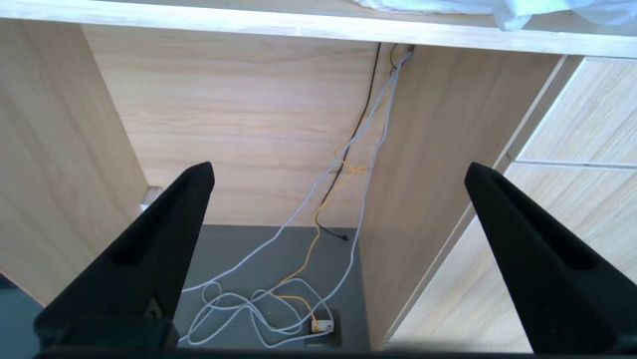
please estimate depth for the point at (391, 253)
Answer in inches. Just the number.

33.0

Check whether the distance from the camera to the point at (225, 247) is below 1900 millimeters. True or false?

True

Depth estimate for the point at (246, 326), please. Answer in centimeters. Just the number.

104.0

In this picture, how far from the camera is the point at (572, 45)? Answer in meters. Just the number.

0.292

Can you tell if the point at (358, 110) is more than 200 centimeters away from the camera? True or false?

False

